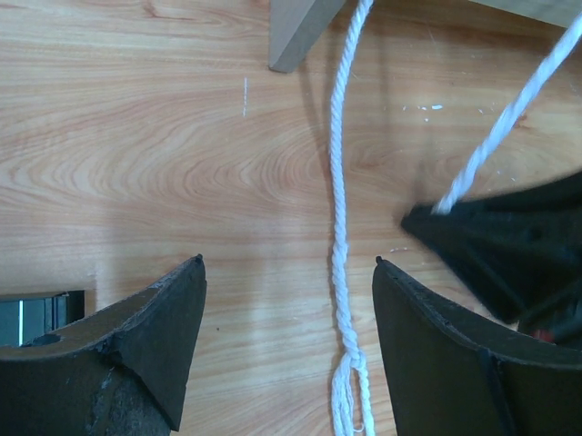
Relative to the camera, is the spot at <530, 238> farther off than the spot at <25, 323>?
yes
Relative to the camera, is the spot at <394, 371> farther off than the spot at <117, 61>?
no
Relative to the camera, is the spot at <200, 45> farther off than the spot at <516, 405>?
yes
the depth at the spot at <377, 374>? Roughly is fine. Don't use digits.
twenty-three centimetres
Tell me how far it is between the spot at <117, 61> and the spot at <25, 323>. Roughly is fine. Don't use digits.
thirteen centimetres
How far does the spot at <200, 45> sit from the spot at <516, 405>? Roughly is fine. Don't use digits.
twenty-two centimetres
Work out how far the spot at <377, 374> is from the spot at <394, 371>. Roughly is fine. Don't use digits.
twelve centimetres
